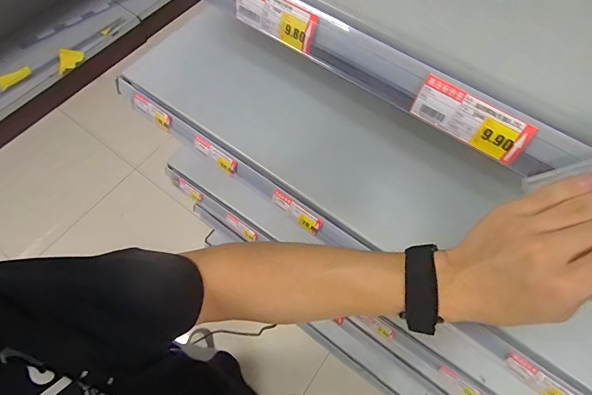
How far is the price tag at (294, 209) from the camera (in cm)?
56.8
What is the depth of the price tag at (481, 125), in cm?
29.8
